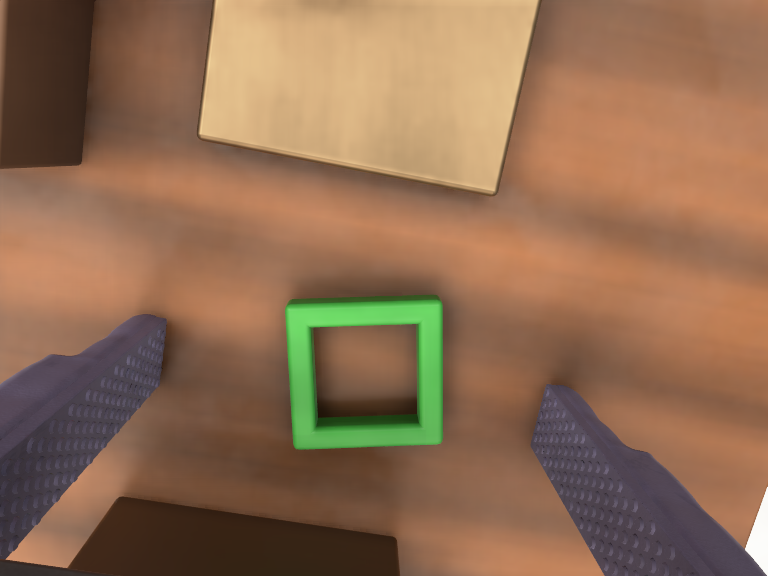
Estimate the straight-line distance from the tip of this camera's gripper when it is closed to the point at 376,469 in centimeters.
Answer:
3.3

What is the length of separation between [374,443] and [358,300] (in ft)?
0.158

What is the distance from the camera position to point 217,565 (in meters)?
0.186

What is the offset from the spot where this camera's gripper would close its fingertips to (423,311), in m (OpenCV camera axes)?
(0.022, -0.025, -0.015)

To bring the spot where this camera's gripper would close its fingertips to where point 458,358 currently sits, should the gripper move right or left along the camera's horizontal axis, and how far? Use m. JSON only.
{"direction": "right", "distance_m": 0.035}

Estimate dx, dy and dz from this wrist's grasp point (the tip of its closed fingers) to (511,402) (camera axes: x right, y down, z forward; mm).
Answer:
(54, 7, 3)

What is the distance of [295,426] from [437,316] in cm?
5.9

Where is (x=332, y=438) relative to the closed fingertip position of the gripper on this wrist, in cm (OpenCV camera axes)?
(-0.7, 1.7, -0.7)

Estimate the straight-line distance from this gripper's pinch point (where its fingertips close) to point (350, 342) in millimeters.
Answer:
15

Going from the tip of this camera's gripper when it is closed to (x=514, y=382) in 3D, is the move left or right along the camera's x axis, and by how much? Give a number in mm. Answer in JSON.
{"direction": "right", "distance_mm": 55}

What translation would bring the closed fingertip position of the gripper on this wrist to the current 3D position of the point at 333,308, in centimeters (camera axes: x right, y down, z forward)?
(-0.6, -2.6, -1.6)

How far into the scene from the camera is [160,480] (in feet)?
0.691

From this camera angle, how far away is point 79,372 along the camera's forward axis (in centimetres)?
14.4

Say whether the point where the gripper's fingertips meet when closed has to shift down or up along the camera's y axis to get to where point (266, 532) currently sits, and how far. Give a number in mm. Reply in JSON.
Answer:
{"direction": "down", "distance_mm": 51}

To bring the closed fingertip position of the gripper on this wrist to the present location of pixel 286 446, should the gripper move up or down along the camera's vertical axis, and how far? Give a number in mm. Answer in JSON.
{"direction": "down", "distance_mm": 22}

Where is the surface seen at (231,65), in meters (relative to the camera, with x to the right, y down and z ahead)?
(-0.043, -0.062, 0.169)

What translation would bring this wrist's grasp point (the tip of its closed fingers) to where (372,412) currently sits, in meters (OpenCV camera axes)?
(0.006, 0.010, 0.002)

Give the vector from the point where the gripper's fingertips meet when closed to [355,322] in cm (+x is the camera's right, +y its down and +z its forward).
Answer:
(0.1, -2.2, -1.5)

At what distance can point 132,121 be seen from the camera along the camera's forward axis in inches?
7.26

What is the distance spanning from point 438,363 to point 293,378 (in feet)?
0.154
